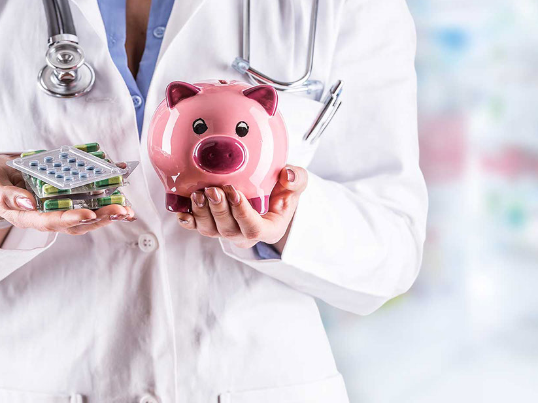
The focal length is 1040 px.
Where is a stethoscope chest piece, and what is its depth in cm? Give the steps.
Pixel: (66, 69)
Endpoints: (61, 34), (69, 98)
Size in pixels = √((69 − 61)² + (98 − 34)²) = 64 px
Physical size ≈ 6.2 cm
Distance = focal length × physical size / size in pixels = 1040 × 6.2 / 64 = 100.8 cm
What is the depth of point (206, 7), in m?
1.056
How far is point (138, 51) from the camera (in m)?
1.077
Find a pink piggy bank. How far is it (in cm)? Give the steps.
Pixel: (218, 140)
Endpoints: (148, 144), (287, 138)
Size in pixels = √((287 − 148)² + (144 − 138)²) = 139 px
Physical size ≈ 12.0 cm
Distance = focal length × physical size / size in pixels = 1040 × 12.0 / 139 = 89.8 cm
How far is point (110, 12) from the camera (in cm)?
105.7
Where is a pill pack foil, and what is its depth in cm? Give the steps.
Pixel: (74, 177)
Endpoints: (7, 164), (126, 182)
Size in pixels = √((126 − 7)² + (182 − 164)²) = 120 px
Physical size ≈ 10.2 cm
Distance = focal length × physical size / size in pixels = 1040 × 10.2 / 120 = 88.4 cm
